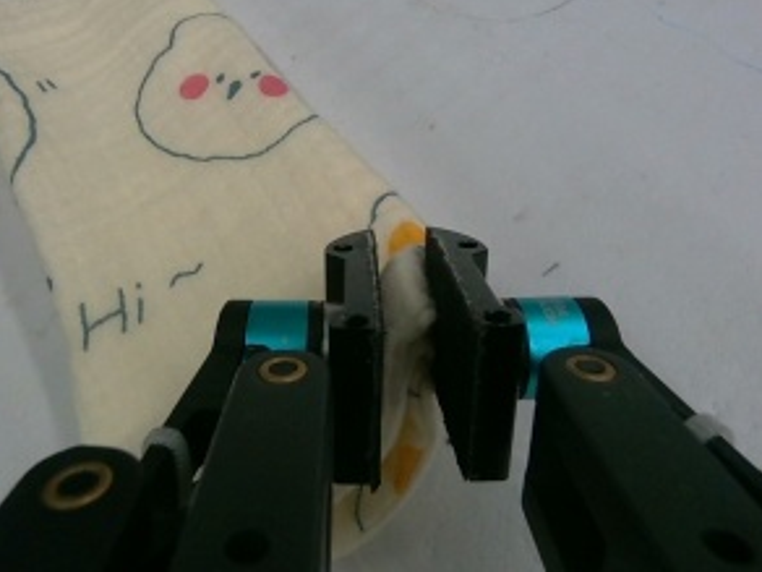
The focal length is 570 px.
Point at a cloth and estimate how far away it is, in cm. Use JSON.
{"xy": [189, 184], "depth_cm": 13.8}
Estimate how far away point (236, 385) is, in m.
0.066
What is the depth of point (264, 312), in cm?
8.4
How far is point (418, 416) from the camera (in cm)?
9.2
